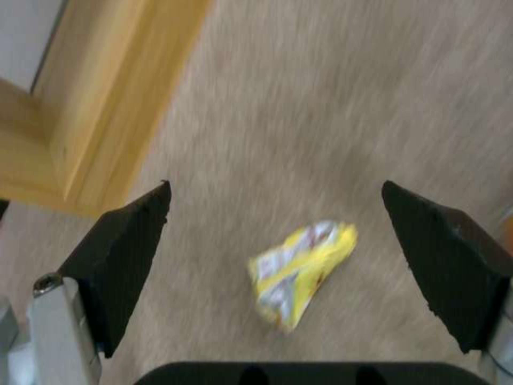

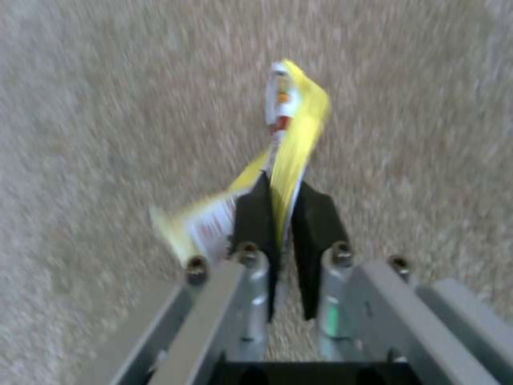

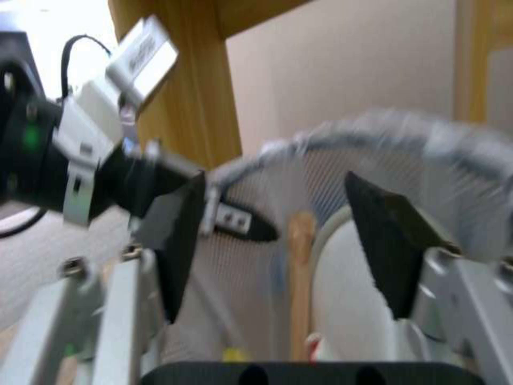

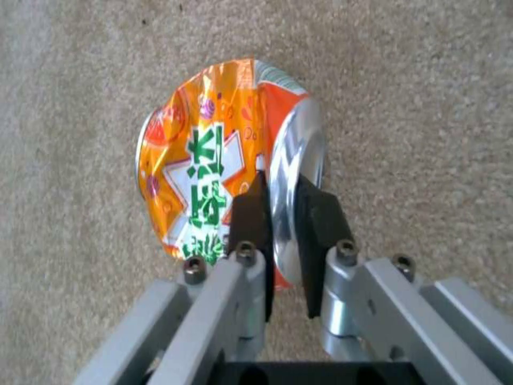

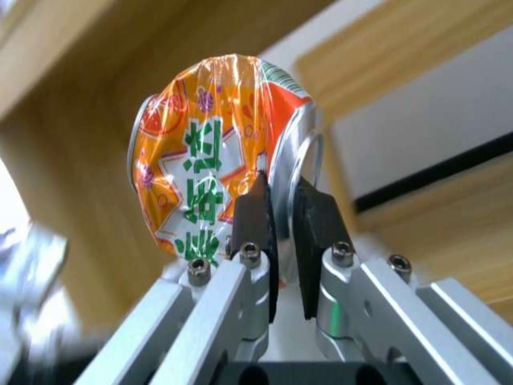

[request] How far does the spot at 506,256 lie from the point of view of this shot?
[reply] 18.3 inches
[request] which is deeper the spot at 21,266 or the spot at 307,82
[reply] the spot at 307,82
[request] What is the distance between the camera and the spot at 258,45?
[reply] 26.6 inches
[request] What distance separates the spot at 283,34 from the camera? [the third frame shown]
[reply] 39.5 inches
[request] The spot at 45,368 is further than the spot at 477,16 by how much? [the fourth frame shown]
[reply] 5.6 inches
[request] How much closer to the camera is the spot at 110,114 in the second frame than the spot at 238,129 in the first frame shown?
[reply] 6.7 inches
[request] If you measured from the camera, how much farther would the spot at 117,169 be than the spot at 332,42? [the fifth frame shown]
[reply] 16.4 inches
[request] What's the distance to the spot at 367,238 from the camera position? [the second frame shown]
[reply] 4.7 inches
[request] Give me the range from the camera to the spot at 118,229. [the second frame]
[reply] 6.6 inches
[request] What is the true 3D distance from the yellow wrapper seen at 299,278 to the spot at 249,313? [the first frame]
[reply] 3.1 inches
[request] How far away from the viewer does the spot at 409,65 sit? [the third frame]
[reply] 32.3 inches
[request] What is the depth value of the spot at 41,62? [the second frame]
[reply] 8.4 inches
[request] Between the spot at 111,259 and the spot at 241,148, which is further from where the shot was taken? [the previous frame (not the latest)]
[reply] the spot at 111,259
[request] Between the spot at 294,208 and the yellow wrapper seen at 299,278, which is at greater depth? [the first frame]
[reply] the spot at 294,208
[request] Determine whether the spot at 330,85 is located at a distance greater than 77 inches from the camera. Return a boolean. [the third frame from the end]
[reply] false
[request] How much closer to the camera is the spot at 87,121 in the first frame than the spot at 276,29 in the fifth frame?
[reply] 10.2 inches
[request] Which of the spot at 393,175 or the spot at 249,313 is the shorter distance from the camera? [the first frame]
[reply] the spot at 393,175
